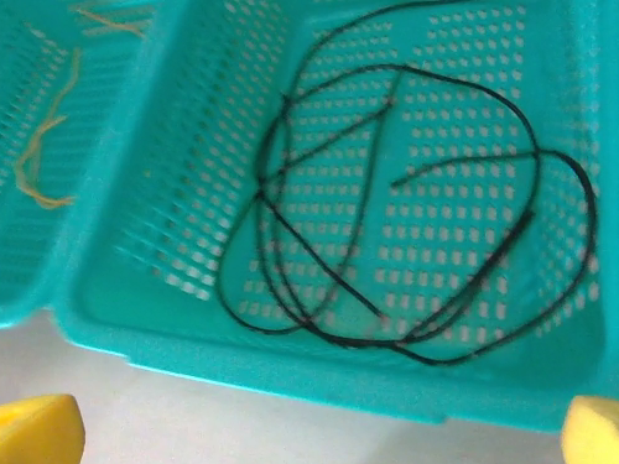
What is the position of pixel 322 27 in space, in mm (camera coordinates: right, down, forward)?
(11, -173, 417)

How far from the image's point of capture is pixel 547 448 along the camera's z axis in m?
0.232

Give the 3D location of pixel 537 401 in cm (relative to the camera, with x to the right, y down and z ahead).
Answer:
(7.3, 5.4, 15.3)

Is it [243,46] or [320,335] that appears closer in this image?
[320,335]

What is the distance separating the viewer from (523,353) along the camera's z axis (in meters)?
0.246

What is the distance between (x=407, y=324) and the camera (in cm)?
28.1

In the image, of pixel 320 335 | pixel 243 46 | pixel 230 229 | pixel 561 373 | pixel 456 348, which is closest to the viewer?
pixel 561 373

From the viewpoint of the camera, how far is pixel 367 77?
1.233ft

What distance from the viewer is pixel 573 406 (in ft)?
0.296

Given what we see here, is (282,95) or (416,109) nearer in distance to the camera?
(416,109)

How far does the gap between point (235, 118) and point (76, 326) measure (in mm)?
188

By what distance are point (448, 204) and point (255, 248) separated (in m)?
0.134

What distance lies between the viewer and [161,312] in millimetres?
283

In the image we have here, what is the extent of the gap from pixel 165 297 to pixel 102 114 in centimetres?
26.1

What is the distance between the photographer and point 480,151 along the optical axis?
0.315m

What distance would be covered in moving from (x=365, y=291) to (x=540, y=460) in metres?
0.128

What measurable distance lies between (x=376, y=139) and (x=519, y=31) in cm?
12.6

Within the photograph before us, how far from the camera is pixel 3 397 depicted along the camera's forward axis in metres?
0.369

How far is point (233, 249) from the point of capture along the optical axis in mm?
341

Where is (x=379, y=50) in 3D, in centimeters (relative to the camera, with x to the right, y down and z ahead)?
(5.5, -14.2, 38.3)

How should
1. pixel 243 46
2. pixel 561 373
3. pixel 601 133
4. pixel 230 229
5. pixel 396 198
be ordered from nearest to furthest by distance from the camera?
pixel 561 373, pixel 601 133, pixel 396 198, pixel 230 229, pixel 243 46

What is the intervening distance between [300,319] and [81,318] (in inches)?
4.91
